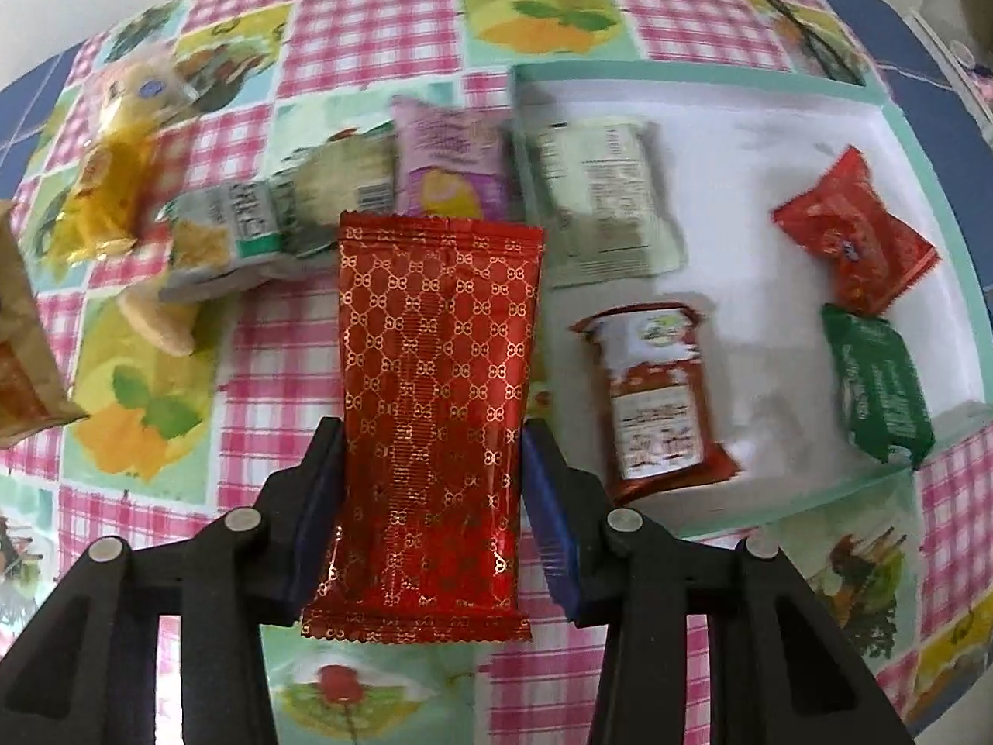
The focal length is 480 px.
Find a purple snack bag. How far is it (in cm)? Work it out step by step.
Pixel: (450, 154)
Edge pixels: (398, 158), (504, 158)
Apparent span = 504 − 398 = 106 px
Physical span ≈ 4.7 cm
Distance = focal length × physical span / apparent span = 480 × 4.7 / 106 = 21.3 cm
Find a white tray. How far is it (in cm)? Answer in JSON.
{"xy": [739, 140], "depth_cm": 21.9}
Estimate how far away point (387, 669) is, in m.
0.152
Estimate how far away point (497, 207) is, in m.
0.189
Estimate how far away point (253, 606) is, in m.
0.063
